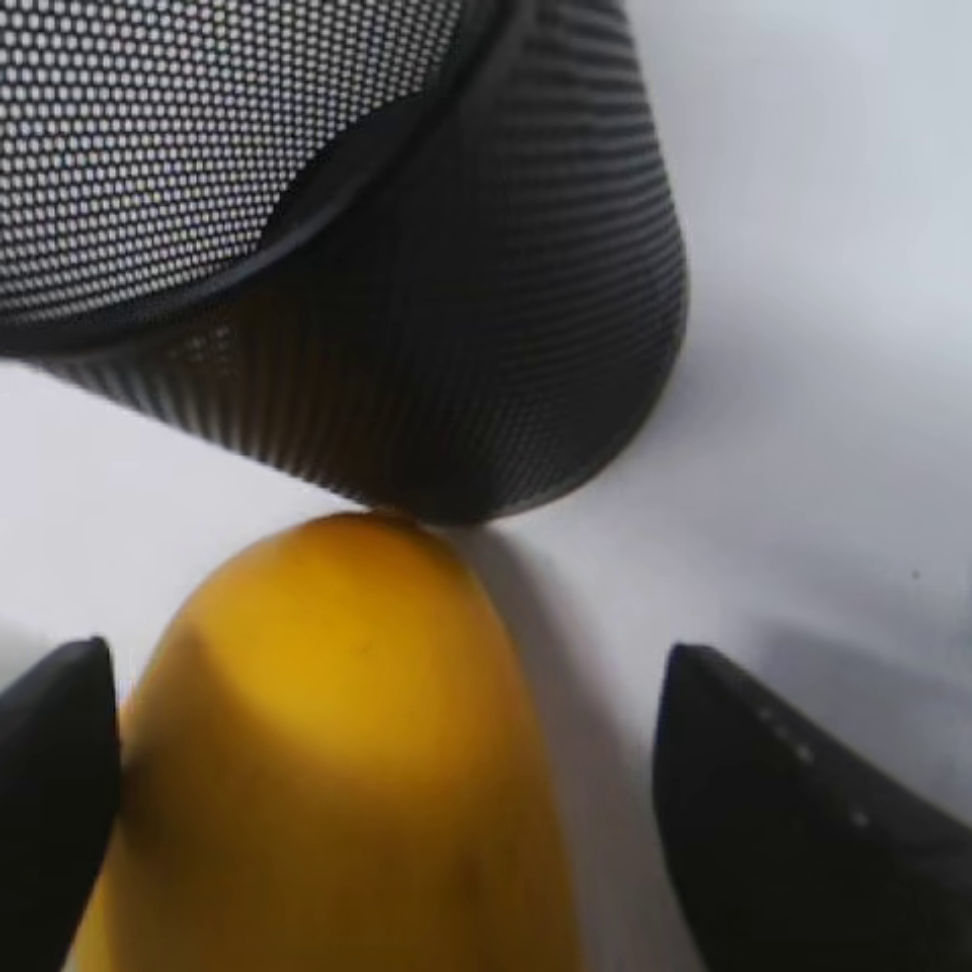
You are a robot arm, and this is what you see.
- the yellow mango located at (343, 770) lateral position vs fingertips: 0.2 inches left
